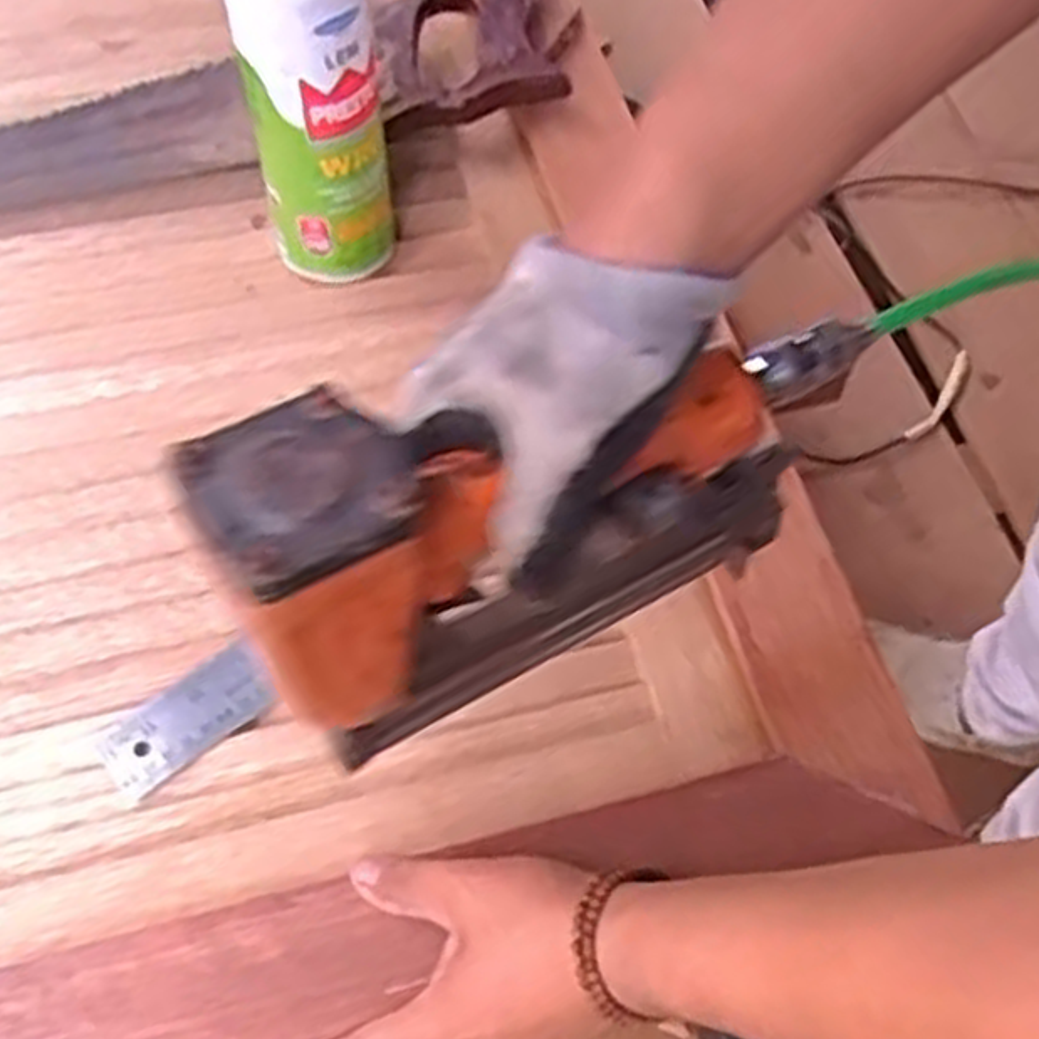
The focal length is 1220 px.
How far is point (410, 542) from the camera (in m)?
0.399
